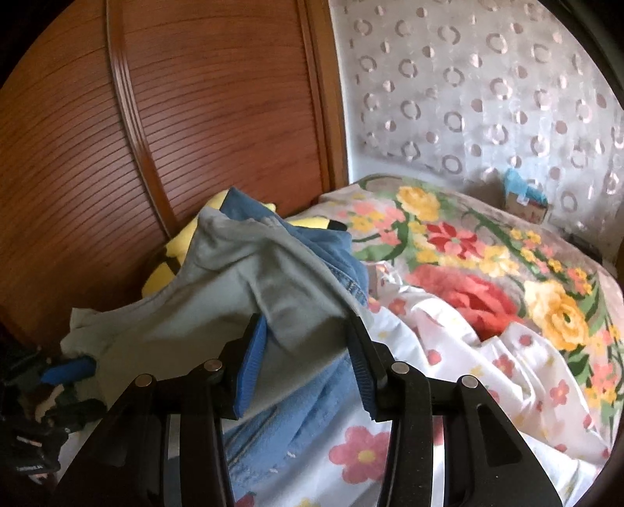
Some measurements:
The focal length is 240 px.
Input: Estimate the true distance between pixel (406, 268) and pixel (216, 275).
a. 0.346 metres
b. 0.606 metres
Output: b. 0.606 metres
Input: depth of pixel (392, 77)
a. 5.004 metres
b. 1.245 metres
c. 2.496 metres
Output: b. 1.245 metres
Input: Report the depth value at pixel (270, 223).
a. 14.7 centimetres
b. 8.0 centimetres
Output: a. 14.7 centimetres
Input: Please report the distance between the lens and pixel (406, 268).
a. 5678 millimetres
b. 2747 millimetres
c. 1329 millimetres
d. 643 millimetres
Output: d. 643 millimetres
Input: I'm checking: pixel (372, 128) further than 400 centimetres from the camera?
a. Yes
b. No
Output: b. No
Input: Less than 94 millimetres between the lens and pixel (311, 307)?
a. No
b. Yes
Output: a. No
